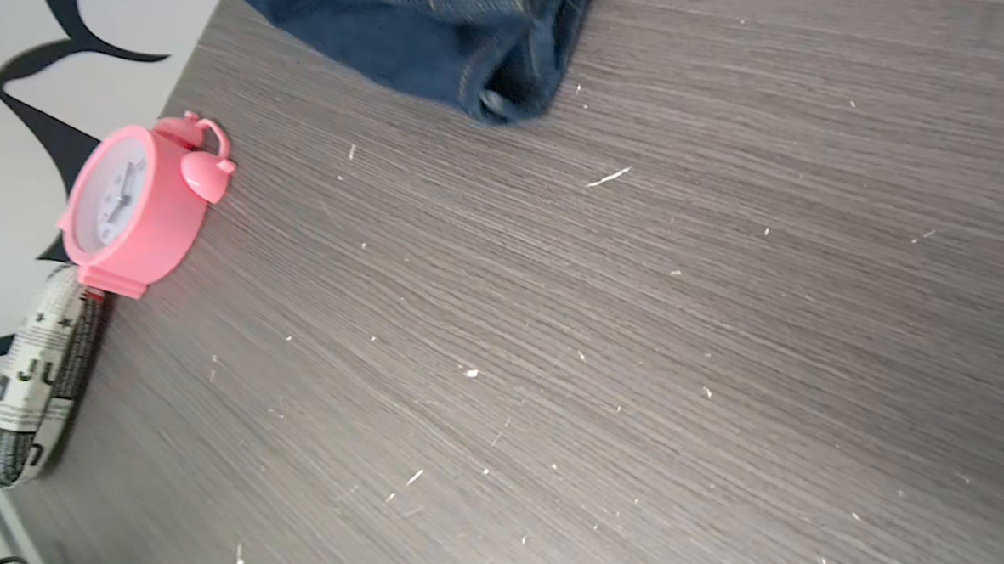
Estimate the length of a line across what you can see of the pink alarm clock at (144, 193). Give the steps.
Real size ≈ 14.3 cm
Opposite edges: (86, 285), (195, 114)
Apparent size = √((195 - 86)² + (285 - 114)²) = 203 px
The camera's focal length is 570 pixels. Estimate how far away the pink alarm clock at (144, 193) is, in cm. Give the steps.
Depth = focal length · real size / apparent size = 570 · 14.3 / 203 = 40.2 cm
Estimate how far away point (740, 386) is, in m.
0.237
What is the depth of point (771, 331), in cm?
23.7
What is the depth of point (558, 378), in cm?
27.2
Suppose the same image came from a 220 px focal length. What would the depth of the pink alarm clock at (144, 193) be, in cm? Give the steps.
Depth = focal length · real size / apparent size = 220 · 14.3 / 203 = 15.5 cm
